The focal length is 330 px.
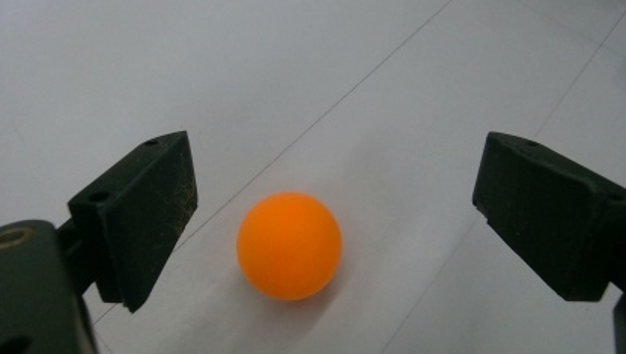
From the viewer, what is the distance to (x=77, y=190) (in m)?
0.15

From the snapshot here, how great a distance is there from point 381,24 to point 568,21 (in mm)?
128

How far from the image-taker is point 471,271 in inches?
5.67

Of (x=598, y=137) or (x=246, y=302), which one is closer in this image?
(x=246, y=302)

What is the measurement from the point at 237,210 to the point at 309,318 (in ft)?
0.19

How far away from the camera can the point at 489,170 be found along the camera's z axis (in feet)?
0.29

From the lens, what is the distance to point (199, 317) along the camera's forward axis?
132mm

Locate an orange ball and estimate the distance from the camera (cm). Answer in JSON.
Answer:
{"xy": [289, 246], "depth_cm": 11.0}

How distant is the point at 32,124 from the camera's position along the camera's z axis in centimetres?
16.8

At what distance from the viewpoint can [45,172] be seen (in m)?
0.16

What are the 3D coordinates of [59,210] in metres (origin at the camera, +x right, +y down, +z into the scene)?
(-0.116, 0.015, 0.149)

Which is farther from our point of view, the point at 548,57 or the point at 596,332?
the point at 548,57

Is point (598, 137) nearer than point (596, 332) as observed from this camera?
No

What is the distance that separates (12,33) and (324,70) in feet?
0.61

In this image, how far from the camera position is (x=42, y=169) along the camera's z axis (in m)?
0.16

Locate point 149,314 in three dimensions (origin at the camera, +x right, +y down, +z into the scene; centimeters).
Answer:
(-6.6, 5.5, 13.1)

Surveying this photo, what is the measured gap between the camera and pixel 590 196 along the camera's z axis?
6.2 cm

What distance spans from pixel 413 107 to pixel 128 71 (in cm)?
16.1
